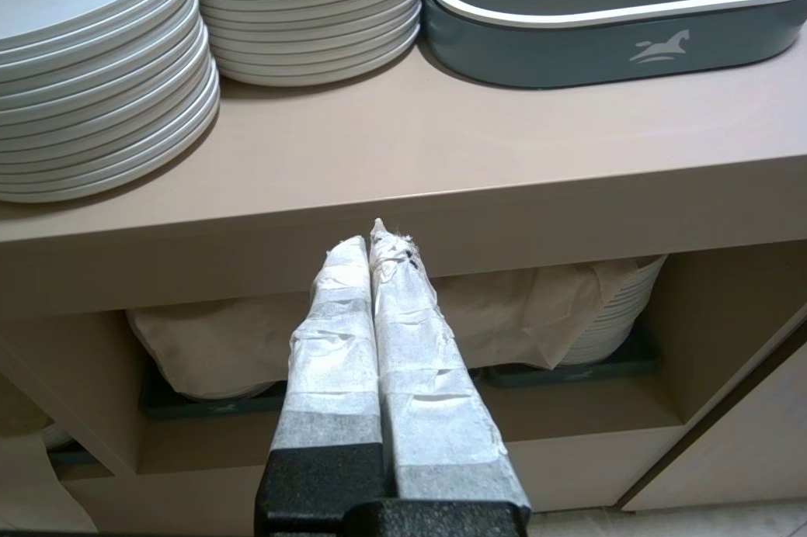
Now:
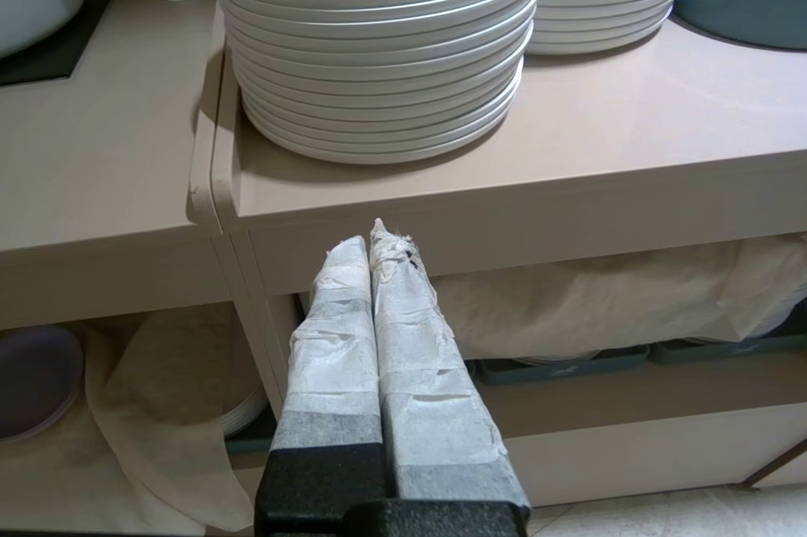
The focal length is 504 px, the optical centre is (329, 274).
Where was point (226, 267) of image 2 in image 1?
out of view
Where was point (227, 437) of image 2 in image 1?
[50, 449]
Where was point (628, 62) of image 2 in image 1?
[347, 95]
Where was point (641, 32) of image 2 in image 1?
[363, 65]
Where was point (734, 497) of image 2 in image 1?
[609, 520]
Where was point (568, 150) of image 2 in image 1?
[220, 190]
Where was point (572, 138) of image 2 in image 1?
[234, 177]
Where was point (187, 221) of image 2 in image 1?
out of view
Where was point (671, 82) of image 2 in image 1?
[369, 118]
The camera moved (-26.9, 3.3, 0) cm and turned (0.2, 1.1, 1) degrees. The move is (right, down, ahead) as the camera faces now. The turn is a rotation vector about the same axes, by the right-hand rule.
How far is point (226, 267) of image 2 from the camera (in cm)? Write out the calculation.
In image 1: out of view, so can't triangulate
Depth by eye ≈ 39.6 cm
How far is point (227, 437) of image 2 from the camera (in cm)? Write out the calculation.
In image 1: (50, 449)
Lens distortion: small
With the camera's turn undone = (50, 449) rotated by (-0.2, -1.1, -1) degrees = (40, 458)
Shift in x = 40 − 227 = -187 px
Pixels from centre = 40 − 329 = -289 px
Depth = (focal length × move right − pixels from centre × move ahead) / shift = (504 × (-26.9) − (-289) × 0) / (-187) = (-13557.6 − 0) / (-187) = -13557.6 / (-187) = 72.5 cm
